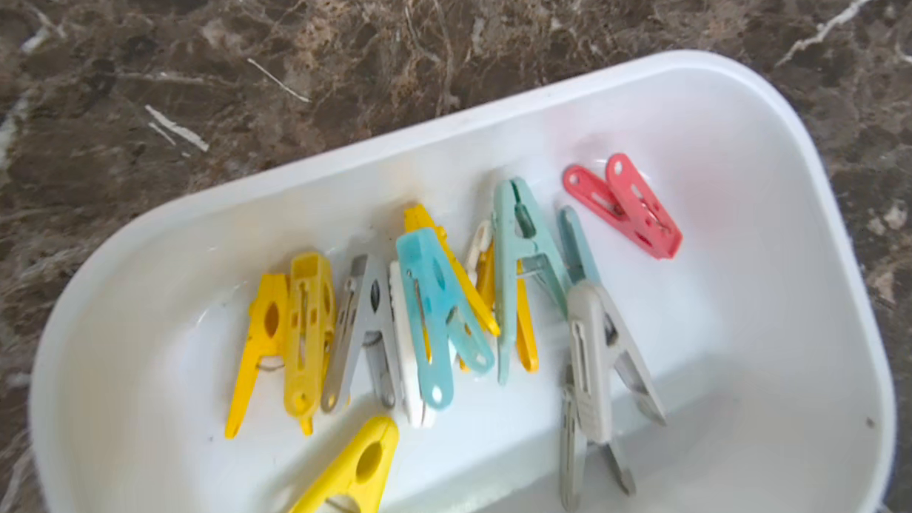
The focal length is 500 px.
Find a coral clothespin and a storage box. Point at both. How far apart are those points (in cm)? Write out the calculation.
Coral clothespin: at (623, 206), depth ~ 20.0 cm
Storage box: at (777, 194), depth ~ 18.0 cm
Gap in the image plane ~ 4.9 cm
Depth gap = 20.0 - 18.0 = 2.0 cm
Total distance = sqrt(gap in the image plane**2 + depth gap**2) = sqrt(4.9**2 + 2.0**2) = 5.3 cm
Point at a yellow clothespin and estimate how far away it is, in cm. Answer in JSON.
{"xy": [345, 486], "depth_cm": 17.6}
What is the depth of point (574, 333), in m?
0.184
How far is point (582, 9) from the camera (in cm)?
22.9
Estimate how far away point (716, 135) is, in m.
0.186
